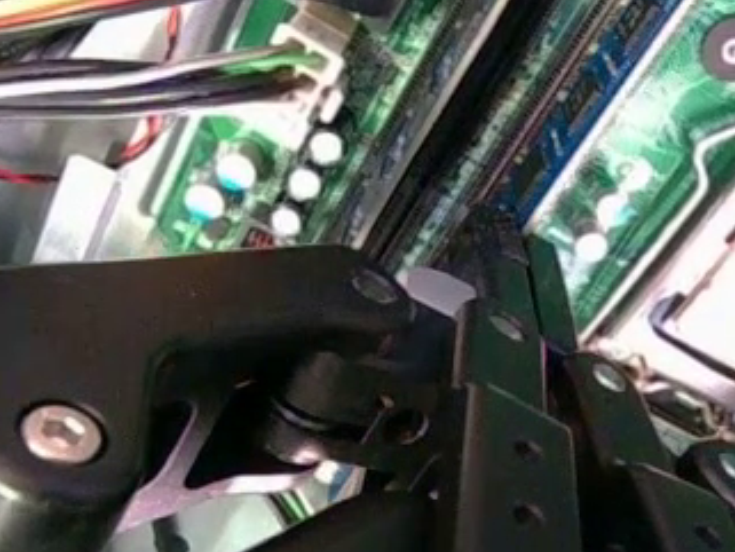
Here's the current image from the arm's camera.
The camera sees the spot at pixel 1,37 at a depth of 4.9 in.
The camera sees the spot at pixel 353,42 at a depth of 6.6 in.
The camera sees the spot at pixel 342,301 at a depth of 4.5 in.
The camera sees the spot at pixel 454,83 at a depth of 6.0 in.
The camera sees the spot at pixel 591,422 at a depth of 4.6 in.
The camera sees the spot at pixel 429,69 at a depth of 6.5 in.
